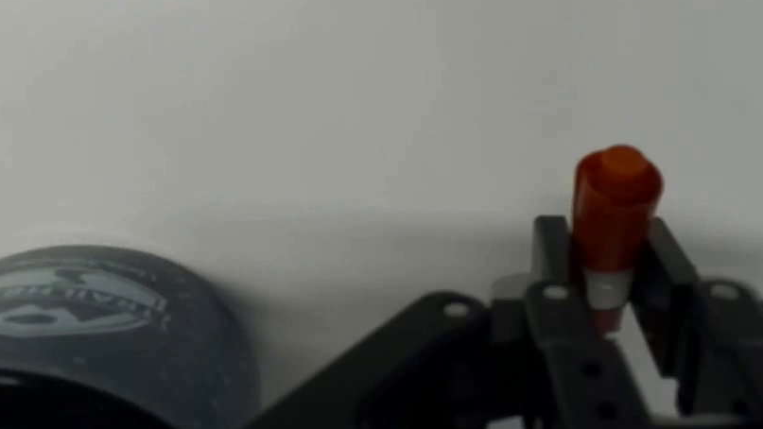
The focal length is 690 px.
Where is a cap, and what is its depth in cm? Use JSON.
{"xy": [615, 217], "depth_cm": 14.4}
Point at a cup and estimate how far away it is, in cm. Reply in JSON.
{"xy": [64, 311], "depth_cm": 14.1}
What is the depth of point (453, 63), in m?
0.211
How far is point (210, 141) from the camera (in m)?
0.196
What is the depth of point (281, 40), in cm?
19.6
